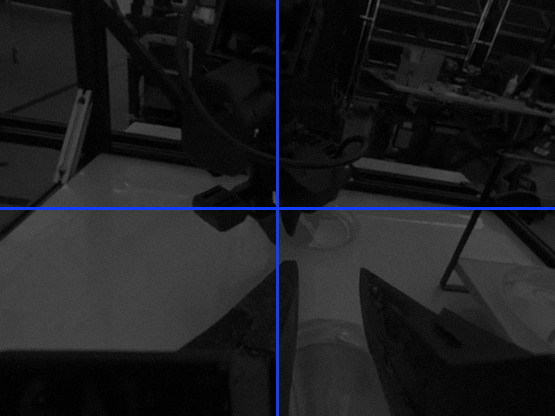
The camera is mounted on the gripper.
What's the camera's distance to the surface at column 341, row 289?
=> 42.4 cm.
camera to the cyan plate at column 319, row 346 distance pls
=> 34.5 cm.
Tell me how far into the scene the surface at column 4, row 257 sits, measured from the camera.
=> 37.7 cm.
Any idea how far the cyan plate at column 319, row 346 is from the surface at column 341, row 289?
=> 9.3 cm.
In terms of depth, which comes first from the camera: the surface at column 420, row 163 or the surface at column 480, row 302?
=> The surface at column 480, row 302.
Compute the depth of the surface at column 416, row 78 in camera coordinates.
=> 295.8 cm.
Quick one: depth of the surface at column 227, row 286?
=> 40.0 cm.
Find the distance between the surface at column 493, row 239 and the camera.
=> 58.5 cm.
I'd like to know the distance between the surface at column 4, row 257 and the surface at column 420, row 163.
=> 279.7 cm.
